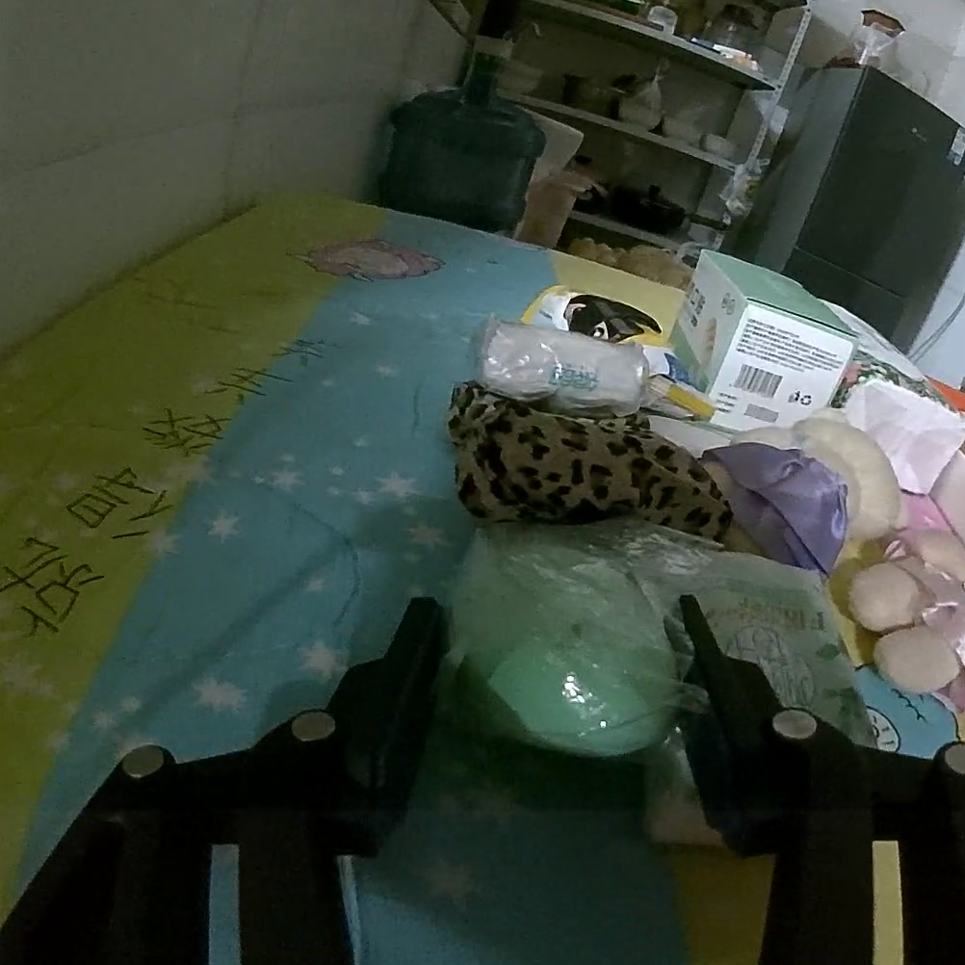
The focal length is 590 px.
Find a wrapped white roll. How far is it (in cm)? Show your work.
Position in the image: (563, 364)
Edge pixels: (478, 355), (650, 388)
Size in the image = √((650 - 478)² + (388 - 355)²) = 175 px
Actual size ≈ 5.5 cm
Distance from the camera = focal length × actual size / size in the image = 590 × 5.5 / 175 = 18.5 cm
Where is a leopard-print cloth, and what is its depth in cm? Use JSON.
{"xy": [571, 470], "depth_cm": 14.2}
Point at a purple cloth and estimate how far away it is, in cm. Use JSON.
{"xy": [783, 489], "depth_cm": 18.2}
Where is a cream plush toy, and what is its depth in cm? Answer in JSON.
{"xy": [927, 614], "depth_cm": 15.8}
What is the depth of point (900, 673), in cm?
14.8
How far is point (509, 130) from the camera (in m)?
0.87
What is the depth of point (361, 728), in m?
0.08
